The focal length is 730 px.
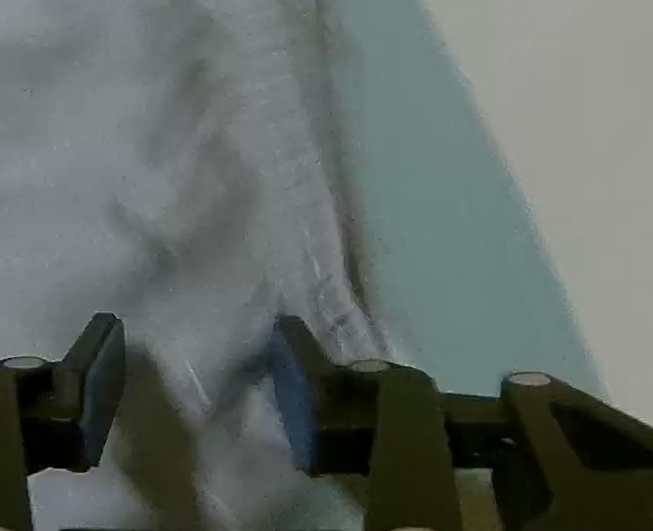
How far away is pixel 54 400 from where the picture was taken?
0.308ft

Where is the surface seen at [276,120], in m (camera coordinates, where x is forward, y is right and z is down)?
(0.221, -0.015, -0.045)

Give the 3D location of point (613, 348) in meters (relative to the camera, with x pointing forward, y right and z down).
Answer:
(0.179, 0.075, 0.023)

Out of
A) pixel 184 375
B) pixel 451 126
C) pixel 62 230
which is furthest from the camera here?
pixel 451 126

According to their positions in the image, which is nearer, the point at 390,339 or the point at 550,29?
the point at 390,339

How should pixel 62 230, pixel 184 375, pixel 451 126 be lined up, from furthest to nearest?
pixel 451 126 > pixel 62 230 > pixel 184 375

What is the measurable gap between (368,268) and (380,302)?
11mm

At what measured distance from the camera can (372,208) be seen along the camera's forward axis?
0.675 feet

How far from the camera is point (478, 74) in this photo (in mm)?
231

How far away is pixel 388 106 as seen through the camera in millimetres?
226

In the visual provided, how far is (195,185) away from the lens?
0.658 feet

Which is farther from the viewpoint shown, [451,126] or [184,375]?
[451,126]

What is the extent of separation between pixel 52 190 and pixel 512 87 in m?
0.146

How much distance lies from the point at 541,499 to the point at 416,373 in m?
0.033

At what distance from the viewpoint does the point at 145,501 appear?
5.87 inches

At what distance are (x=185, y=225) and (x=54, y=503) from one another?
78 millimetres

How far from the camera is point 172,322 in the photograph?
17.1 cm

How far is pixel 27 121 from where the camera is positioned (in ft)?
0.688

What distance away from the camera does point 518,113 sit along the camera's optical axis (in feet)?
0.727

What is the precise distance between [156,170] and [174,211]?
1.8cm

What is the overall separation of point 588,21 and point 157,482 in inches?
8.18

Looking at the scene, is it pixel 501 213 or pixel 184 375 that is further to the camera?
pixel 501 213

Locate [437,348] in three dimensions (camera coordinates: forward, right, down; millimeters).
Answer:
(182, 28, 21)
